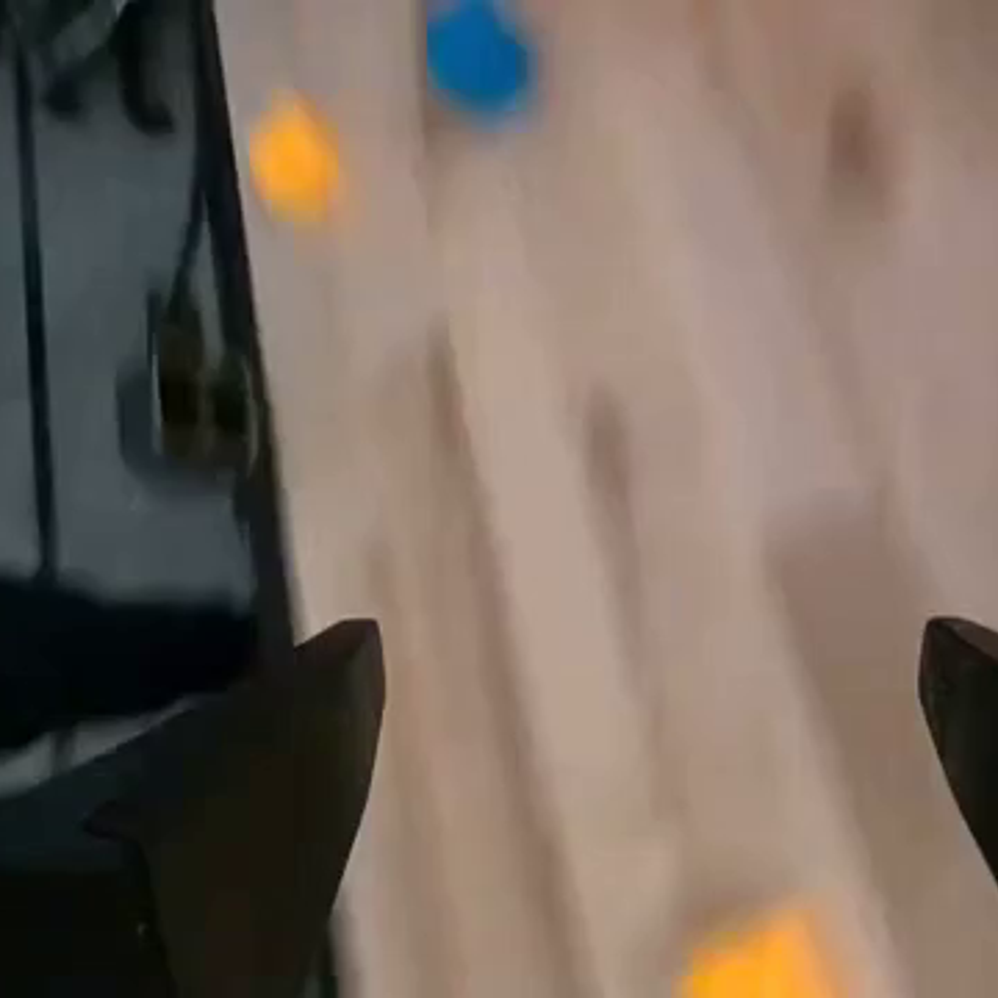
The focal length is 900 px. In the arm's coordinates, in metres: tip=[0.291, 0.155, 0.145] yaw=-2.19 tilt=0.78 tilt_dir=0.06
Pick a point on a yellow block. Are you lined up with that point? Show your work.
Yellow block: pixel (760, 960)
Where the gripper would land, going straight down: (925, 678)
Gap right in the image ≈ -0.048 m
Gap up in the image ≈ -0.074 m
Image right, in the arm's axes = (cos(yaw), sin(yaw)) = (cos(-2.19), sin(-2.19)) = (-0.580, -0.814)
Image up, in the arm's axes = (-sin(yaw), cos(yaw)) = (0.814, -0.580)
Move = gap right × image right + gap up × image up = -0.048 × (-0.580, -0.814) + (-0.074) × (0.814, -0.580) = (-0.032, 0.082) m
New position = tip + move = (0.291, 0.155) + (-0.032, 0.082) = (0.259, 0.237) m
Distance to move = √((-0.032)² + 0.082²) = 0.088 m
Lined up (within 0.02 m)? 0.088 ≥ 0.02, so no
